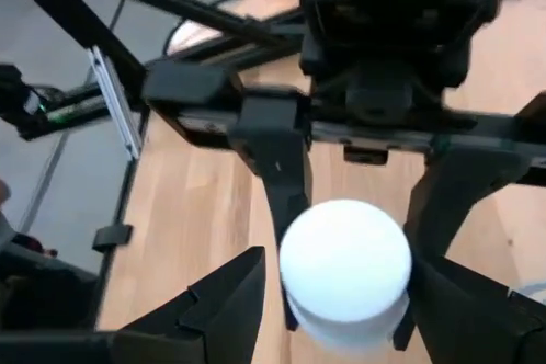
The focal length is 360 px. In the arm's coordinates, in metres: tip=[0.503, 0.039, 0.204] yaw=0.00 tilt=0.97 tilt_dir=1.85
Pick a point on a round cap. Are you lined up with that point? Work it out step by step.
Round cap: at (347, 261)
Going straight down, the gripper lands at: (333, 259)
Error right in the image ≈ 0.009 m
Error up in the image ≈ -0.009 m
Image right, in the arm's axes = (cos(yaw), sin(yaw)) = (cos(0.00), sin(0.00)) = (1.000, 0.000)
Image up, in the arm's axes = (-sin(yaw), cos(yaw)) = (0.000, 1.000)
Move = error right · image right + error up · image up = 0.009 · (1.000, 0.000) + (-0.009) · (0.000, 1.000) = (0.009, -0.009) m
Target = tip + move = (0.503, 0.039) + (0.009, -0.009) = (0.512, 0.030) m
Length of the move = √(0.009² + (-0.009)²) = 0.013 m
Lined up (within 0.02 m)? 0.013 < 0.02, so yes
